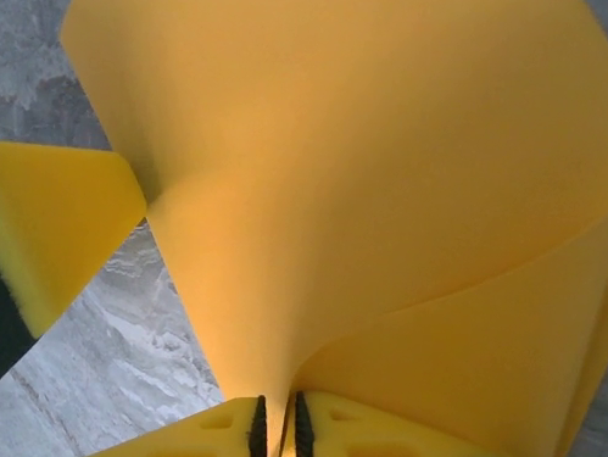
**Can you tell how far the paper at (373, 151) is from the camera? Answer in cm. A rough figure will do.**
The camera is separated from the paper at (373, 151) by 7 centimeters.

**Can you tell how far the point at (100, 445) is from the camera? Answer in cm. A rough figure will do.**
The camera is separated from the point at (100, 445) by 17 centimeters.

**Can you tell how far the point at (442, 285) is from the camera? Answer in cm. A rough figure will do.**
The camera is separated from the point at (442, 285) by 7 centimeters.

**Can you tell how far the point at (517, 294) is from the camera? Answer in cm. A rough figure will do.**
The camera is separated from the point at (517, 294) by 6 centimeters.

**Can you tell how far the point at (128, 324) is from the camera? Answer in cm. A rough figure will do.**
The camera is separated from the point at (128, 324) by 14 centimeters.

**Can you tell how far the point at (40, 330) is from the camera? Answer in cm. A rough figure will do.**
The camera is separated from the point at (40, 330) by 8 centimeters.

